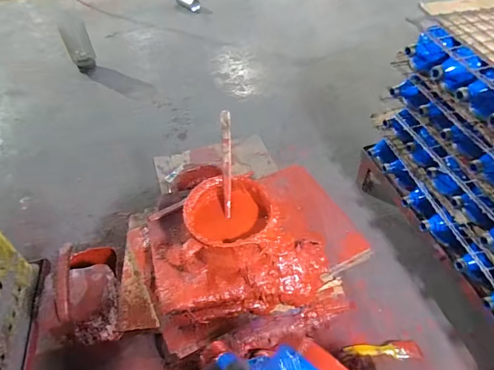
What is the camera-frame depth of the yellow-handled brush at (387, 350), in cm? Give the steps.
Edge pixels: (342, 349), (420, 349)
Actual size across the view ≈ 17.4 cm
Apparent size = 420 - 342 = 78 px
Focal length ≈ 360 px
Depth = focal length × actual size / apparent size = 360 × 17.4 / 78 = 80.3 cm
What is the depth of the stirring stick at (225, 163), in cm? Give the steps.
Edge pixels: (224, 109), (229, 218)
Actual size across the view ≈ 18.5 cm
Apparent size = √((229 - 224)² + (218 - 109)²) = 109 px
Depth = focal length × actual size / apparent size = 360 × 18.5 / 109 = 61.1 cm
